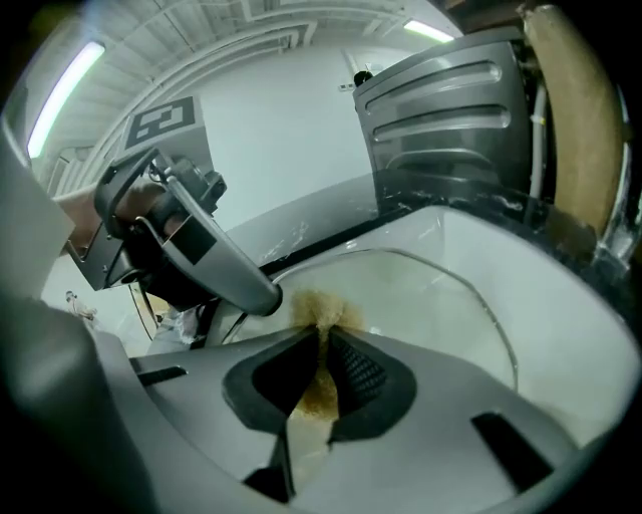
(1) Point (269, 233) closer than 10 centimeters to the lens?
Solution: No.
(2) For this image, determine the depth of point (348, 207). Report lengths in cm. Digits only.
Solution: 21.9
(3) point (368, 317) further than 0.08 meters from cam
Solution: Yes.
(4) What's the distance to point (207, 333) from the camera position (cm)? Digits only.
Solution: 11.0
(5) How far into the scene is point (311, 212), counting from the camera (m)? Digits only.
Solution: 0.257
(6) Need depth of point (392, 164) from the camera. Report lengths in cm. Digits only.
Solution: 44.5
